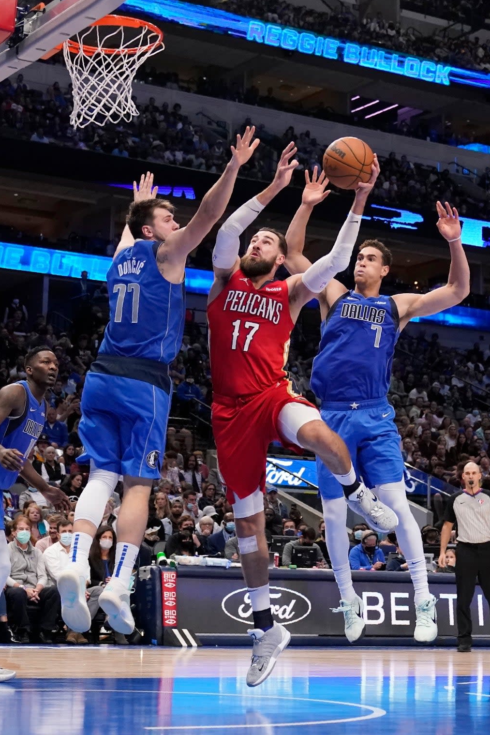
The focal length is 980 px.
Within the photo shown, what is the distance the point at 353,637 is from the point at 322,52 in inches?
1189

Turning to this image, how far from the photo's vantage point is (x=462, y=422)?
27.1 m

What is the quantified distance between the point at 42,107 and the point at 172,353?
906 inches

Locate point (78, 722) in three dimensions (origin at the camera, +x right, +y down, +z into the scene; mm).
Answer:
(-818, 1741, 4780)

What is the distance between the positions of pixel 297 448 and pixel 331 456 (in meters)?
0.34

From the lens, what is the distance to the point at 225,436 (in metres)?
6.57

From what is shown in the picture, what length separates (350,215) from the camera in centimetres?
706

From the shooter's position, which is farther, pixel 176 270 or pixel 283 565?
pixel 283 565

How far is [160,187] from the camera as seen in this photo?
98.0 ft

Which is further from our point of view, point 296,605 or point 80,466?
point 80,466

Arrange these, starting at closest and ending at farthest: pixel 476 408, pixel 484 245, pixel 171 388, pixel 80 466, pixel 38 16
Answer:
pixel 171 388 < pixel 38 16 < pixel 80 466 < pixel 476 408 < pixel 484 245

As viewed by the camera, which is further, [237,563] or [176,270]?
[237,563]

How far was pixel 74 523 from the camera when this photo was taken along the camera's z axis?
6.07 m

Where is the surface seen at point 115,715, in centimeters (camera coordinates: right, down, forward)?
(-68, 182, 511)

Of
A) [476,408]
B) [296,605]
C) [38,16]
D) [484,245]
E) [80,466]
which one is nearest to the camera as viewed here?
[38,16]

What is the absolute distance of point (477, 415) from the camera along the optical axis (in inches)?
1131

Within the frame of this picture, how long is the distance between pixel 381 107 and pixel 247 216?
35.7m

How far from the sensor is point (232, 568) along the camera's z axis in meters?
12.9

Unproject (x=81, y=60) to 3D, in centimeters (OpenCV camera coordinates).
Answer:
(-171, -319, 1015)

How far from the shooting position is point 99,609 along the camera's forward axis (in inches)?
490

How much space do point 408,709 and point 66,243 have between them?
2553 cm

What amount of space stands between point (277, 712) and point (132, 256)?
9.59 feet

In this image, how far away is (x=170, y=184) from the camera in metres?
29.9
